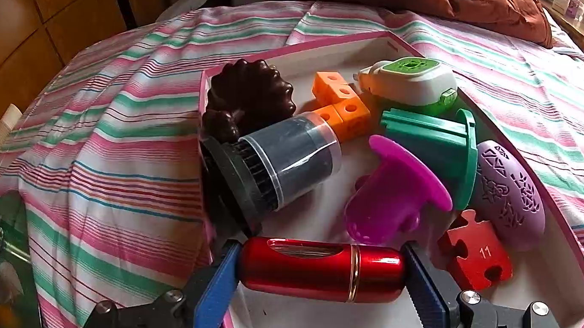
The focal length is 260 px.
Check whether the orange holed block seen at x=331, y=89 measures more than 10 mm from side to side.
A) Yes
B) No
A
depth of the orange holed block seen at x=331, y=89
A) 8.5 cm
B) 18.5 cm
B
